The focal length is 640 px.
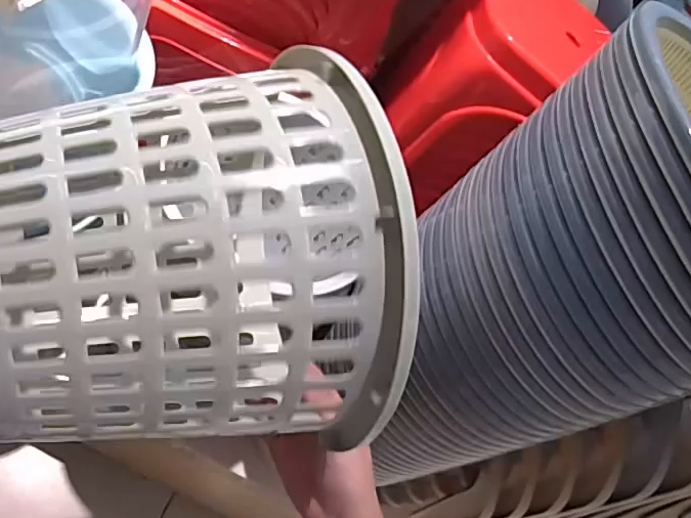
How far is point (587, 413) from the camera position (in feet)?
1.716

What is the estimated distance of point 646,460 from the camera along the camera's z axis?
0.613m

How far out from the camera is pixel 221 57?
76.9 centimetres

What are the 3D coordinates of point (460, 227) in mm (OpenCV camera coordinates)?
(99, -29, 539)

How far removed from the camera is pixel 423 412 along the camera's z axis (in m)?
0.640

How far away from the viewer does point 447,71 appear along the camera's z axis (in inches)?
29.19

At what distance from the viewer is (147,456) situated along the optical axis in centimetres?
130.1

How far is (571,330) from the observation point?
1.481 feet

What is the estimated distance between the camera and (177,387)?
0.951ft

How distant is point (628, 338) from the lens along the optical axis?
0.421 metres
